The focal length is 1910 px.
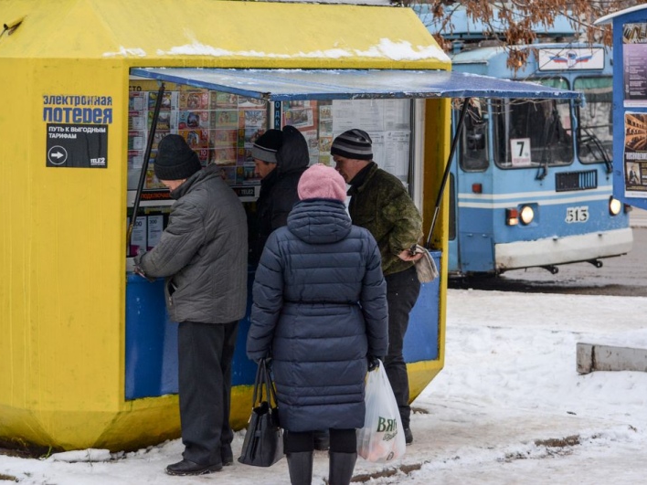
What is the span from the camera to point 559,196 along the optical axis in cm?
1943

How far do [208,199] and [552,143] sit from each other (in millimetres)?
10922

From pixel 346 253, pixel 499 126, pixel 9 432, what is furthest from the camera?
pixel 499 126

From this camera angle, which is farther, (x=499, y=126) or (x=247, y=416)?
(x=499, y=126)

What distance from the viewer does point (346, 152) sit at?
384 inches

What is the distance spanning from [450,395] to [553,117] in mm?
7863

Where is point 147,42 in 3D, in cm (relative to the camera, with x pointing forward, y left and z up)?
(914, 84, 96)

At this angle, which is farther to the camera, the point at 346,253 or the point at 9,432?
the point at 9,432

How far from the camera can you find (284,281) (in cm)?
820

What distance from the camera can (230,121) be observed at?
33.0 feet

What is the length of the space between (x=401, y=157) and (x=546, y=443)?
189cm

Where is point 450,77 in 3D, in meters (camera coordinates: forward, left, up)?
(10.16, -0.67, 0.88)

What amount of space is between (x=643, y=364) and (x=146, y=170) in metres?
4.00

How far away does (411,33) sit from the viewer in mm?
10784

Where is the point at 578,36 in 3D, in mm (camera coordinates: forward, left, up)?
(19035, -2536, 2049)

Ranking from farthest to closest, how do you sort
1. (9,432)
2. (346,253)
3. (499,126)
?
(499,126) > (9,432) > (346,253)

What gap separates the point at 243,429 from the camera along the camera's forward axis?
10.4 m

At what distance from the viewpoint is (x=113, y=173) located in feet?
29.4

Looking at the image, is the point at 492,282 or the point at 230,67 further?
the point at 492,282

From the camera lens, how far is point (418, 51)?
1063 centimetres

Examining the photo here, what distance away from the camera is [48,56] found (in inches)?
350

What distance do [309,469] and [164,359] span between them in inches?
54.3

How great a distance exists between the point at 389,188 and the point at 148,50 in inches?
58.2
